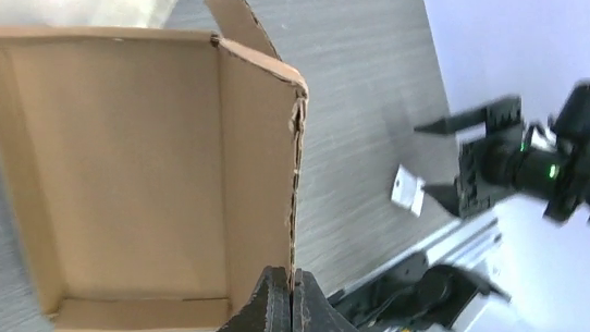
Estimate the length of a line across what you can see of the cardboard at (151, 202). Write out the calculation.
Real size ≈ 19.9 cm
Edge pixels: (131, 28), (166, 329)
Size in pixels = √((166 − 131)² + (329 − 28)²) = 303 px
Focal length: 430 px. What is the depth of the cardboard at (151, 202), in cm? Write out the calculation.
Depth = focal length × real size / size in pixels = 430 × 19.9 / 303 = 28.2 cm
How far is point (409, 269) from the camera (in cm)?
59.9
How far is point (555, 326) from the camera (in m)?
0.73
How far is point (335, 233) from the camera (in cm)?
53.2
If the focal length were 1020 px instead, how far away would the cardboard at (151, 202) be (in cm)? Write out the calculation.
Depth = focal length × real size / size in pixels = 1020 × 19.9 / 303 = 67.0 cm
